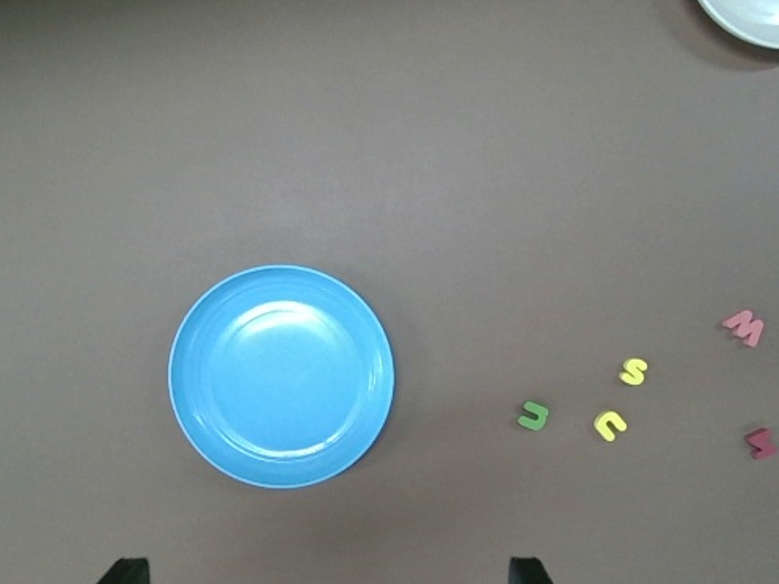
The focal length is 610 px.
The estimated width of the blue plate at <280, 374> is 19.9 centimeters.
